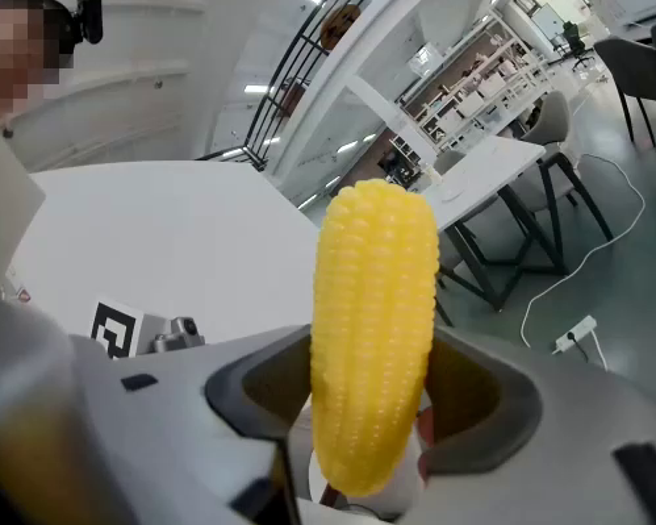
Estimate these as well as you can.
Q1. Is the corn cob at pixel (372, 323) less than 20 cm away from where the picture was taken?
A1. Yes

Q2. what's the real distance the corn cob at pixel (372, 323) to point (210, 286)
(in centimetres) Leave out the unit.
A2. 115.9

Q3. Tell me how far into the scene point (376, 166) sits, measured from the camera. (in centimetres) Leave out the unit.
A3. 603.0

